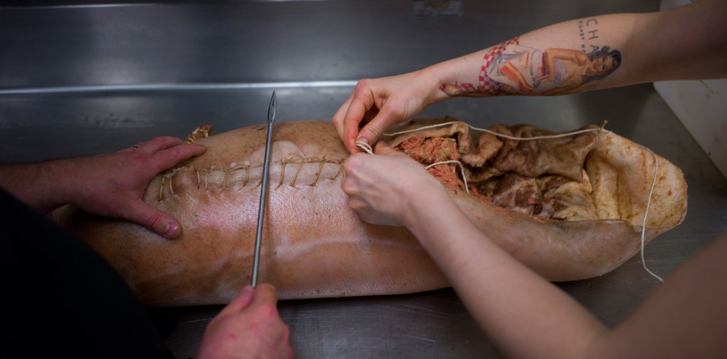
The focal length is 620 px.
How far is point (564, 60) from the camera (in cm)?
81.2
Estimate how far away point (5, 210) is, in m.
0.474
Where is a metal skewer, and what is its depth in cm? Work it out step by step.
Position in the image: (263, 189)
Edges: (253, 286), (273, 91)
Size in the image = sqrt((273 - 253)**2 + (286 - 91)**2) = 196 px
True size ~ 23.5 cm
Distance from the camera = focal length * true size / size in the image = 620 * 23.5 / 196 = 74.3 cm
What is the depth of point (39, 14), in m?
1.083
